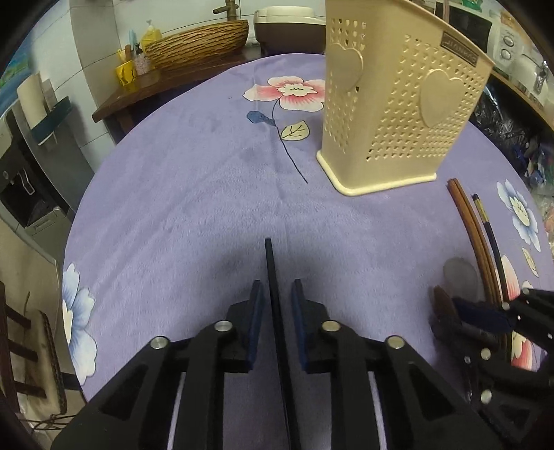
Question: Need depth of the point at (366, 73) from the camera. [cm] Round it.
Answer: 8

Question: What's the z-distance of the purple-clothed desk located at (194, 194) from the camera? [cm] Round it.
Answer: 17

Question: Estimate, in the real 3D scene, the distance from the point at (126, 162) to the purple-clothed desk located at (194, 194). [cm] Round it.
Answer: 13

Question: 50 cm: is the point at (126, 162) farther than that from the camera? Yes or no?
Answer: No

